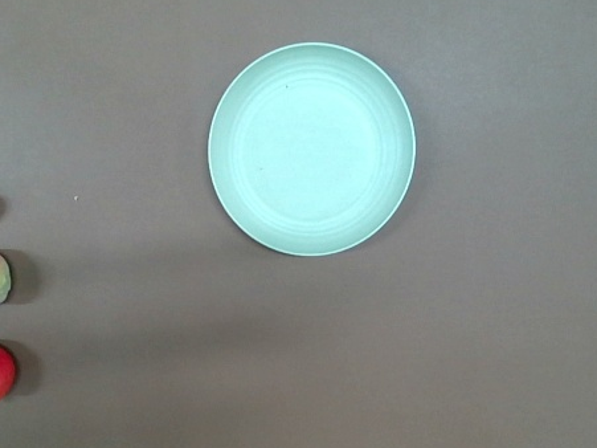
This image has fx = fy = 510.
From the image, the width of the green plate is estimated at 221 mm.
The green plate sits 567 mm from the camera.
